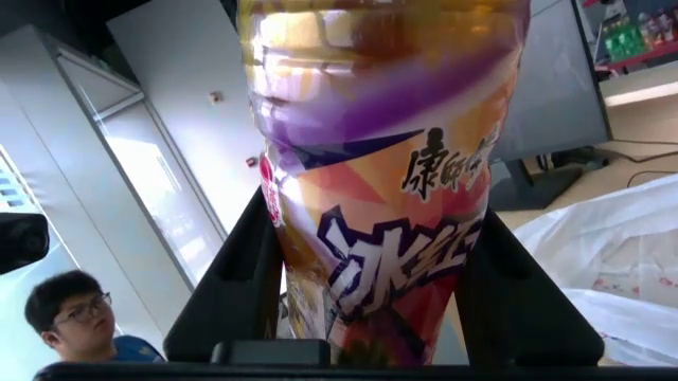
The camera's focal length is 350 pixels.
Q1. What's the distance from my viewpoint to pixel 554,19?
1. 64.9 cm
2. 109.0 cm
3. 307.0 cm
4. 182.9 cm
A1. 1. 64.9 cm

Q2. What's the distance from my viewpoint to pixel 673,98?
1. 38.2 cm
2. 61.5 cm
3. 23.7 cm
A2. 2. 61.5 cm

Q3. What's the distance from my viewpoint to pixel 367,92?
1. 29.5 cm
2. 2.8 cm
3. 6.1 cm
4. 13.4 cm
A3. 3. 6.1 cm

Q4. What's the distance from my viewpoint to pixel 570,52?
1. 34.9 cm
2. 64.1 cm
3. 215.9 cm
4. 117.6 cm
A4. 2. 64.1 cm

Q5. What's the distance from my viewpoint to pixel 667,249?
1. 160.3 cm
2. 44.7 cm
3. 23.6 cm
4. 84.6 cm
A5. 2. 44.7 cm

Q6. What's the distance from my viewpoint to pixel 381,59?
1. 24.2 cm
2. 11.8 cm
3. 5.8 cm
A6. 3. 5.8 cm

